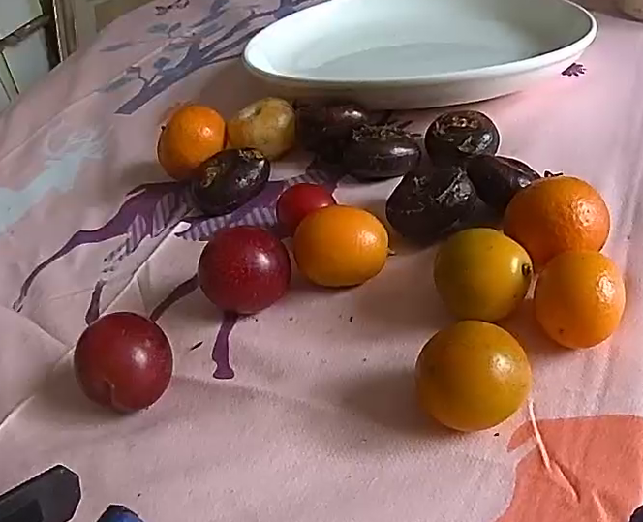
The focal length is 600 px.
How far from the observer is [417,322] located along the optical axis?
0.24m

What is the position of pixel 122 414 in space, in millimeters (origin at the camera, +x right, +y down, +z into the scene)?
(-83, 60, 231)

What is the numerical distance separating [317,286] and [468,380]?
10.5 cm

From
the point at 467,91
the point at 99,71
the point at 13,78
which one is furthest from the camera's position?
the point at 13,78

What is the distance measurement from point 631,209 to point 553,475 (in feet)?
0.51

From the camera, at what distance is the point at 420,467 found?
183mm

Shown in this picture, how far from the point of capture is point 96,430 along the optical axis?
0.738ft

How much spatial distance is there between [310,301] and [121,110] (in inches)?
12.85

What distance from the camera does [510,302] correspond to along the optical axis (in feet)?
0.70

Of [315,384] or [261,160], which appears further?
[261,160]

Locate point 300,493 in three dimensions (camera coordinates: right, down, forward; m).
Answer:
(-0.008, 0.075, 0.183)

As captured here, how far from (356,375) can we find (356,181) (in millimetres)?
139

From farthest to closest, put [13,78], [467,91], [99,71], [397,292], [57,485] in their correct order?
[13,78]
[99,71]
[467,91]
[397,292]
[57,485]

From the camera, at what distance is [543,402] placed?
7.57 inches

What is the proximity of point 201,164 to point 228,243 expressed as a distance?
114mm

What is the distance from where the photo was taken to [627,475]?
0.16m

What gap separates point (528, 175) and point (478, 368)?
12.1 cm

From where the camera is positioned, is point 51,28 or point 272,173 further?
point 51,28

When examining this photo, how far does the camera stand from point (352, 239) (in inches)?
9.79

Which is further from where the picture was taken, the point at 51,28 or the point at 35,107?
the point at 51,28

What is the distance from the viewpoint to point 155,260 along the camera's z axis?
0.31 metres

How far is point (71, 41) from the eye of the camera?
149.5 cm

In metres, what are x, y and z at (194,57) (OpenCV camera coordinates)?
(-0.128, -0.203, 0.561)
